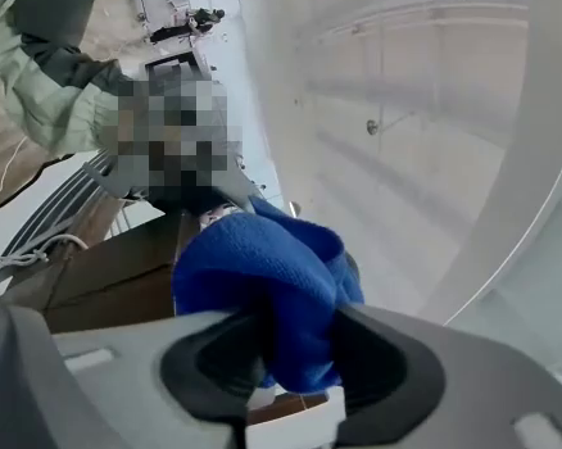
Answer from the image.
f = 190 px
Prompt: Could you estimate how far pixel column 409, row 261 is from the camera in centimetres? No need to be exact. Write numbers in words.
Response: two hundred sixty-five centimetres

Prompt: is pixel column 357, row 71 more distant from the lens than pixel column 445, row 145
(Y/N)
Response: Y

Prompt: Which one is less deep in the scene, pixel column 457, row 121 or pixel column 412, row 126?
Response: pixel column 457, row 121

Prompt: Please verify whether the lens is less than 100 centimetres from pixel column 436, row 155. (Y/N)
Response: N

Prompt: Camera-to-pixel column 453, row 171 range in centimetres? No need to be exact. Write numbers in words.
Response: one hundred sixty centimetres

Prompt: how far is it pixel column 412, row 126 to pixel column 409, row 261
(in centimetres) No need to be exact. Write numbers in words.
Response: two hundred three centimetres

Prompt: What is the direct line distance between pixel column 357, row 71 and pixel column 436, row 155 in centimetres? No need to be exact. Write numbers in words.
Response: one hundred seventy centimetres

